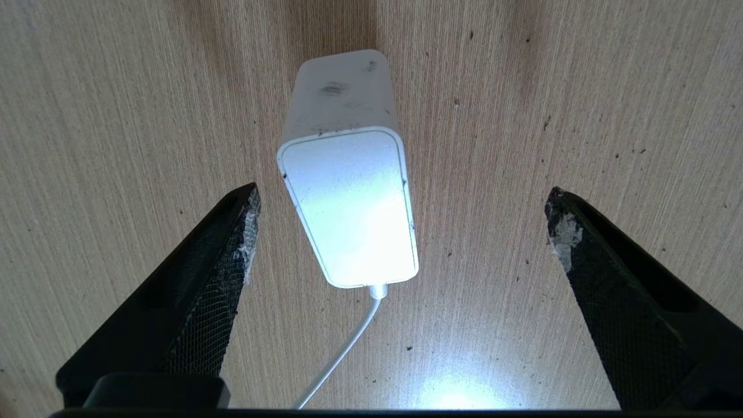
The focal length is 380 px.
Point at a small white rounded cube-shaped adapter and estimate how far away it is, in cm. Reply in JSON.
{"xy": [341, 151], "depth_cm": 8.1}
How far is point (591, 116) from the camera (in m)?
0.133
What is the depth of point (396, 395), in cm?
19.8
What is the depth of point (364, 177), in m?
0.086
